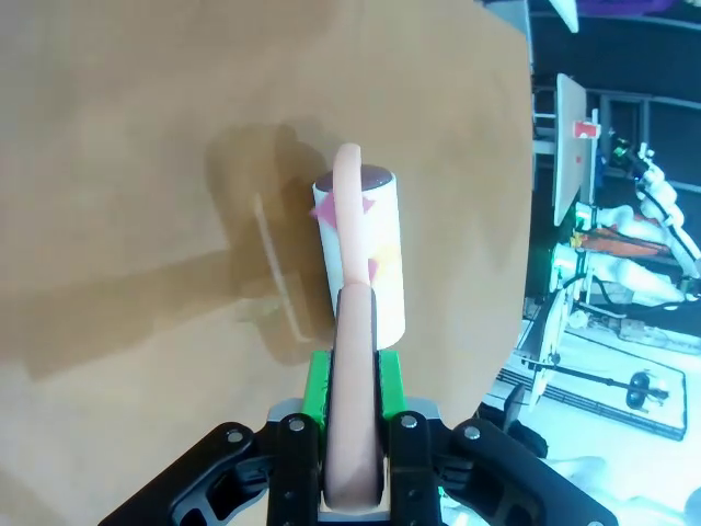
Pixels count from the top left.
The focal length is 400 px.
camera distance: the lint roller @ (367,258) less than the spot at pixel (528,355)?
yep
